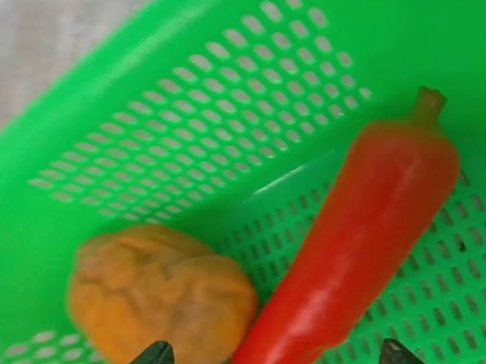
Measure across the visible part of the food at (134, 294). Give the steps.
True size ≈ 8.1 cm
Edge pixels: (71, 280), (250, 322)
Size in the image = √((250 - 71)² + (322 - 280)²) = 184 px
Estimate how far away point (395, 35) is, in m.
0.144
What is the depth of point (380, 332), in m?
0.180
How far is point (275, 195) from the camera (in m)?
0.211
